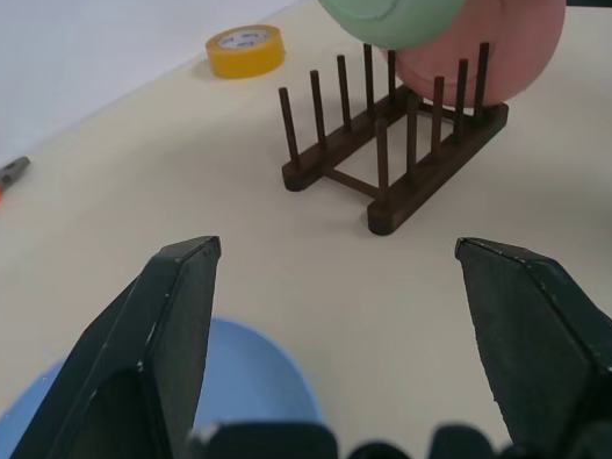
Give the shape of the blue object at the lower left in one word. Round
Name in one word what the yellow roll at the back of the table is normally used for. Sealing
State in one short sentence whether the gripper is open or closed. The gripper is open.
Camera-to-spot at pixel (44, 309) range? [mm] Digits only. 340
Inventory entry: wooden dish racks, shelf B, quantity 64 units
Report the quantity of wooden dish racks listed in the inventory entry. 64 units
